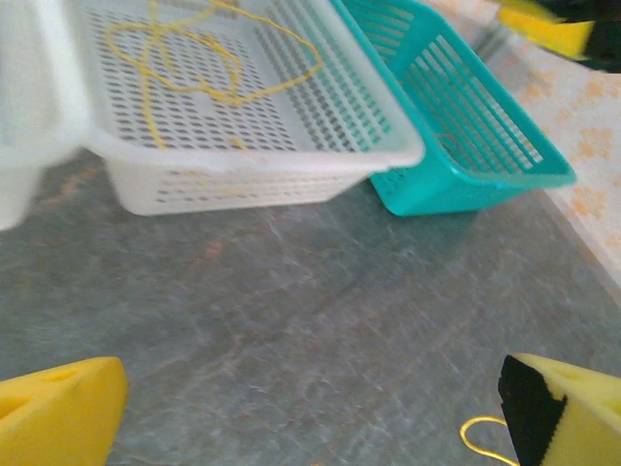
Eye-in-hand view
range the grey table at (x=291, y=320) to the spot at pixel (x=131, y=193): 15 centimeters
how much farther the grey table at (x=291, y=320) is than the spot at pixel (x=43, y=359): 8 centimeters
line length the spot at pixel (x=150, y=196) to the spot at pixel (x=194, y=311): 8 centimeters
which farther the spot at pixel (x=468, y=302) vs the spot at pixel (x=418, y=420): the spot at pixel (x=468, y=302)
